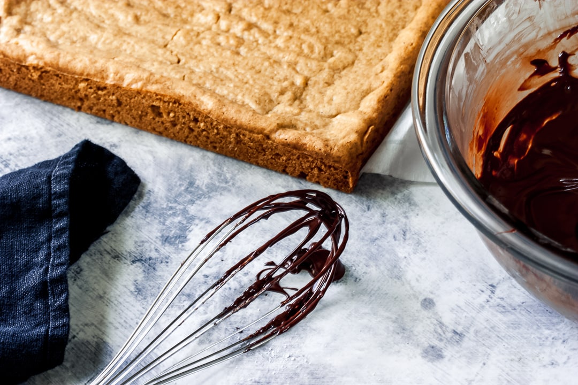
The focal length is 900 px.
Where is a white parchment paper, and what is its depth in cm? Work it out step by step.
Pixel: (400, 153)
Edge pixels: (400, 178), (405, 108)
Size in pixels = sqrt((405 - 400)^2 + (178 - 108)^2) = 70 px
Physical size ≈ 4.0 cm
Distance = focal length * physical size / size in pixels = 900 * 4.0 / 70 = 51.4 cm
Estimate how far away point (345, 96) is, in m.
0.51
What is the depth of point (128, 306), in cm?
47.8
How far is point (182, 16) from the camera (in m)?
0.56
